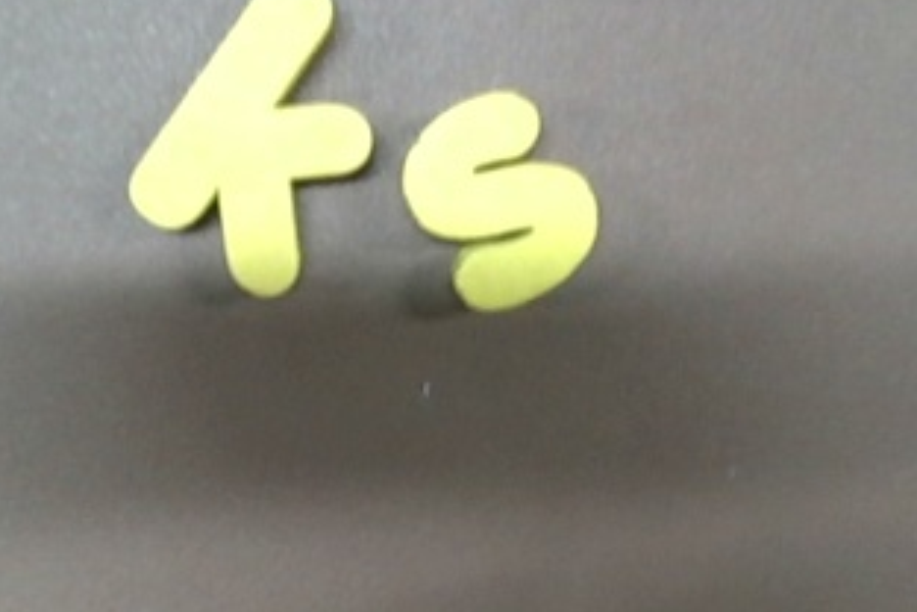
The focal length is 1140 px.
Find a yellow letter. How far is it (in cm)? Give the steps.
Position in the image: (527, 216)
Edge pixels: (449, 109), (551, 288)
Size in pixels = √((551 − 449)² + (288 − 109)²) = 206 px
Real size ≈ 2.4 cm
Distance = focal length × real size ÷ size in pixels = 1140 × 2.4 ÷ 206 = 13.3 cm
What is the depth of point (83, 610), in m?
0.14
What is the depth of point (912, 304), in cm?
15.0
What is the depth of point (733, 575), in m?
0.15
